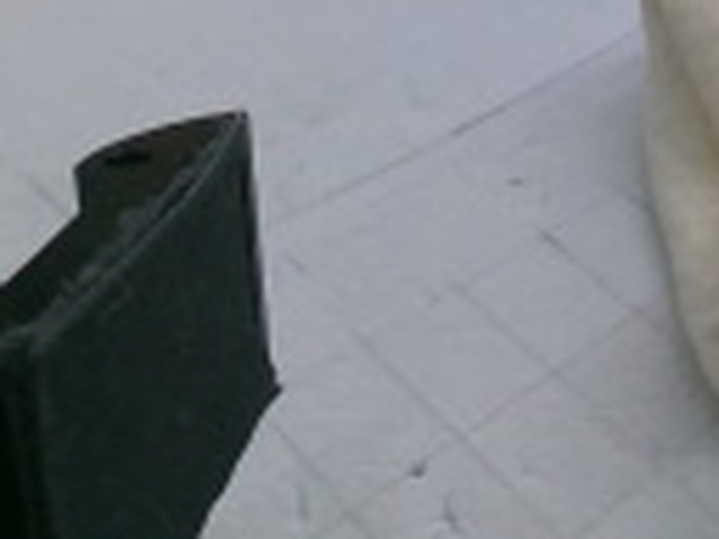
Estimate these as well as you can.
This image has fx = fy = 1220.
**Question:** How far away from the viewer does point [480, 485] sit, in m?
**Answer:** Point [480, 485] sits about 0.179m away.

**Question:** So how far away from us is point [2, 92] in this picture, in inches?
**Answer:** Its depth is about 9.8in.

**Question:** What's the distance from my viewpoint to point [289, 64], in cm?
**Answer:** Looks like 25.3cm.

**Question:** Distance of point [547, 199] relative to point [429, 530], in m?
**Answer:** 0.072m

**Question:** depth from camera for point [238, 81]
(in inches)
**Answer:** I'd estimate 9.8in.

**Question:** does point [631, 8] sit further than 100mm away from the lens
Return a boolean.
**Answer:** true

